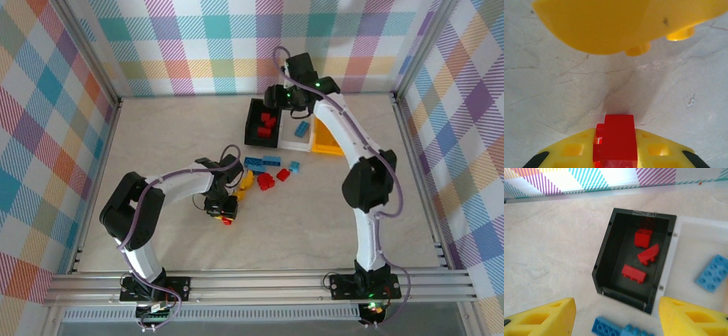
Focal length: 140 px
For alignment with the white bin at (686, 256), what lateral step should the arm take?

Right 5.7 inches

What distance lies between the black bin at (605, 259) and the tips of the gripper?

Approximately 7.4 inches

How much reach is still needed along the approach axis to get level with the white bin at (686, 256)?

Approximately 7.1 inches

